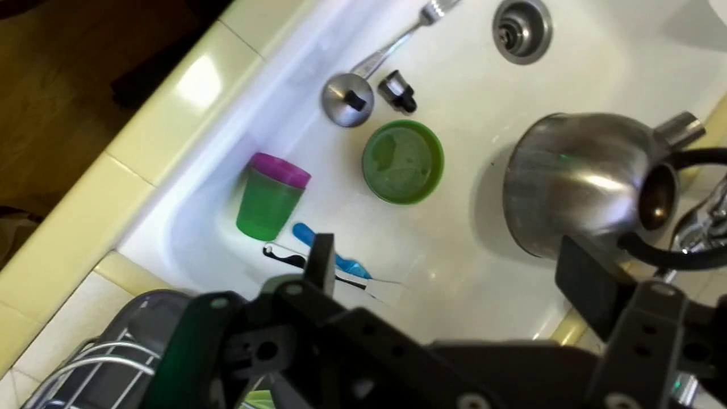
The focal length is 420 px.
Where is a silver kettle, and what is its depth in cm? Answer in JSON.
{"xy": [592, 180], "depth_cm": 43.6}
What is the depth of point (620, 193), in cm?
42.7
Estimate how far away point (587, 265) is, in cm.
13.8
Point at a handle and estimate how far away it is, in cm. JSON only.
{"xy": [710, 259], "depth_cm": 36.4}
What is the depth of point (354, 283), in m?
0.627
